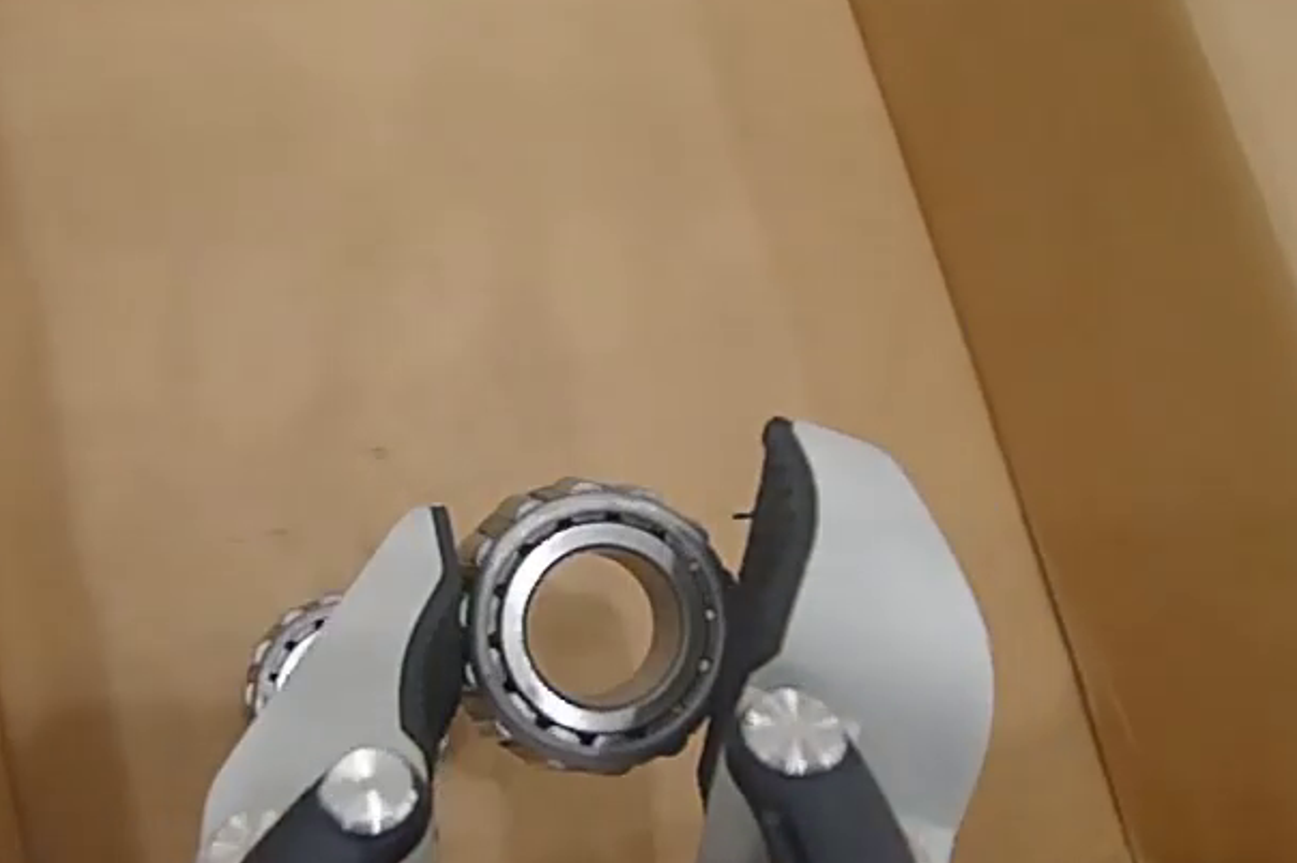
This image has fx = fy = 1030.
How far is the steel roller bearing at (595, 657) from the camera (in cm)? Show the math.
Physical span ≈ 3.4 cm
Endpoints: (595, 484), (595, 771)
Span in pixels = 771 − 484 = 287 px
Depth = focal length × physical span / span in pixels = 1030 × 3.4 / 287 = 12.2 cm
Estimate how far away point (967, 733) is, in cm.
9.2
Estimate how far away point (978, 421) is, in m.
0.204
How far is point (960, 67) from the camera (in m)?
0.194
